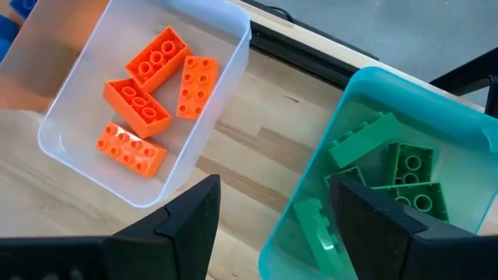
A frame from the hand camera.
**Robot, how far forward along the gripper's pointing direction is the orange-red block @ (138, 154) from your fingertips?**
About 0.134m, forward only.

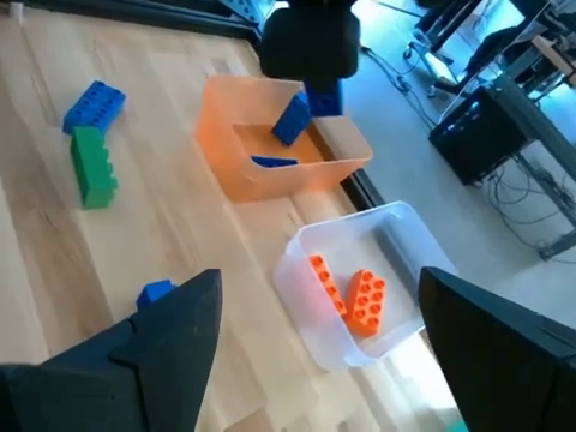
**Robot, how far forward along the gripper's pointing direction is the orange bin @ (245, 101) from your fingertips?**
About 0.371m, forward only.

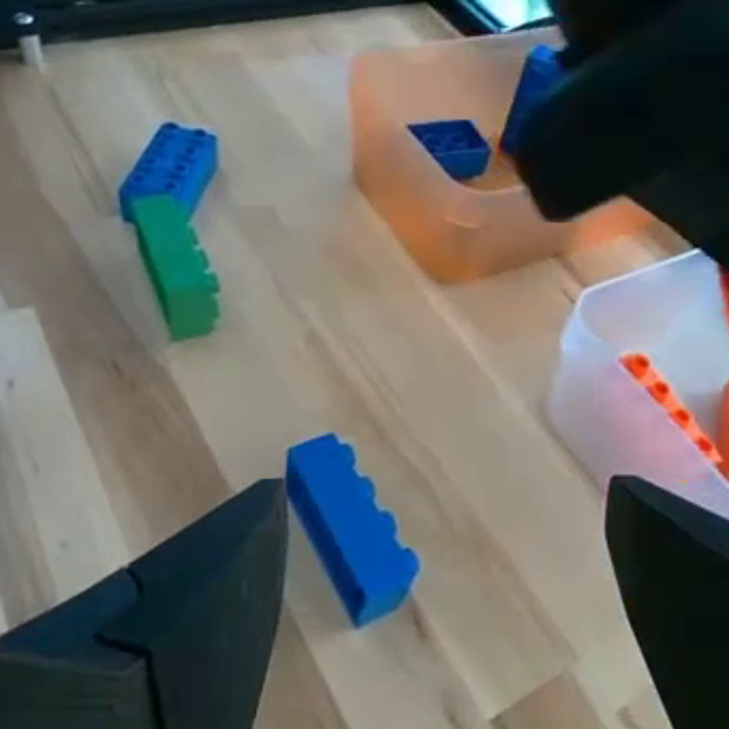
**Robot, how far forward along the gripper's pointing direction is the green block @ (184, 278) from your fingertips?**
About 0.202m, forward only.

